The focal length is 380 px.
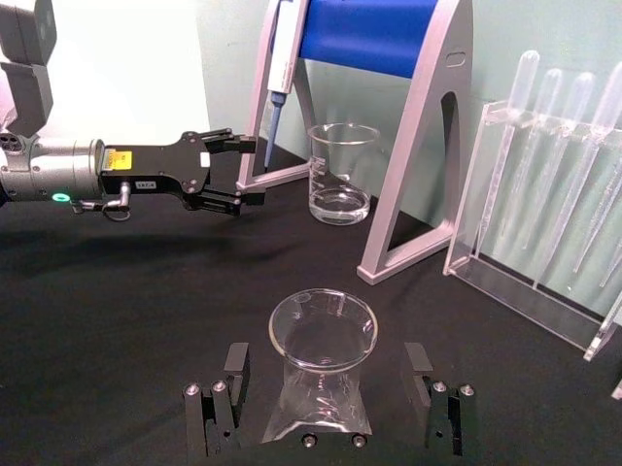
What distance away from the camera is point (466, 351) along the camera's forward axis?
331 millimetres

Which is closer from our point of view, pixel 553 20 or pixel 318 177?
pixel 553 20

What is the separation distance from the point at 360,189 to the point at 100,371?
0.353 m

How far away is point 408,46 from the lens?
13.87 inches

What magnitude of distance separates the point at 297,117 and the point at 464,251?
0.416m

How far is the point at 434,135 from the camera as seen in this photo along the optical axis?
0.468 meters

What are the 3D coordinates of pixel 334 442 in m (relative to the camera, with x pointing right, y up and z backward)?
(0.007, -0.055, -0.100)

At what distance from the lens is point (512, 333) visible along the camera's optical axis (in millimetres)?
350

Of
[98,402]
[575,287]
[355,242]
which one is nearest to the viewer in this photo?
[98,402]

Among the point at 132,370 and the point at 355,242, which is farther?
the point at 355,242

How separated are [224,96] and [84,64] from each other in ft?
0.999

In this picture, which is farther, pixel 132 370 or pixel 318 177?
pixel 318 177

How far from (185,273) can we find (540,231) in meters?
0.383

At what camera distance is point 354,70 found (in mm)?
554

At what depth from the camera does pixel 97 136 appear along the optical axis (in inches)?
36.06

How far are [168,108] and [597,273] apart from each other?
37.24 inches

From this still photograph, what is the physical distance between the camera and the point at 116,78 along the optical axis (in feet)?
2.868

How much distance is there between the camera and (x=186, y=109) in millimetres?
992

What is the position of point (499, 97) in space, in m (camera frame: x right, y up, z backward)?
(0.199, 0.142, -0.397)

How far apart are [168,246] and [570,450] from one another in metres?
0.427

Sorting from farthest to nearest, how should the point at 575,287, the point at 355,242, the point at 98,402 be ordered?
the point at 355,242 → the point at 575,287 → the point at 98,402

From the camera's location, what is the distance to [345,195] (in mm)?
504

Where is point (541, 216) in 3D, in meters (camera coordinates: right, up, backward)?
(0.241, 0.017, -0.392)
